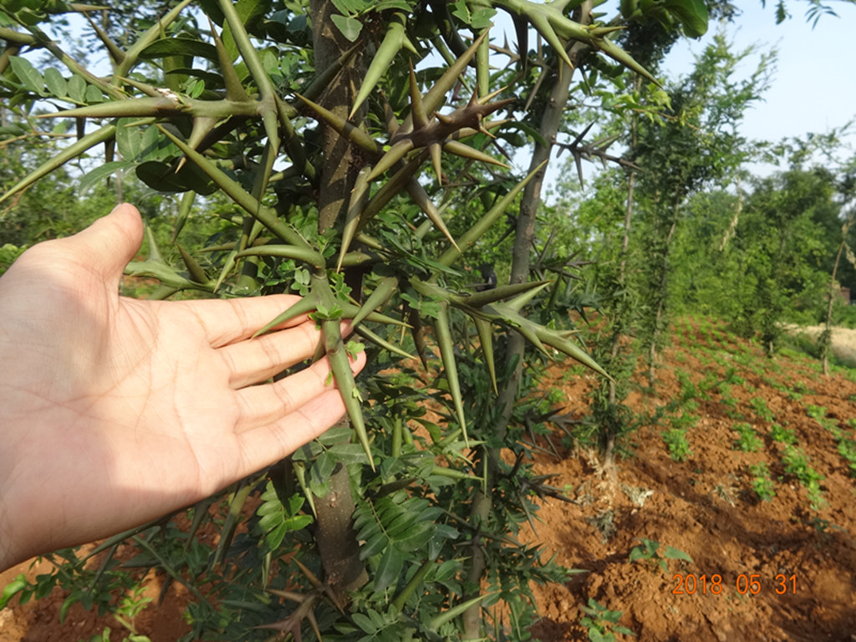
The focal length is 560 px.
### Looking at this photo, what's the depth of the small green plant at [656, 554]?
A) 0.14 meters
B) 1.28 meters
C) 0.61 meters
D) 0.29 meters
B

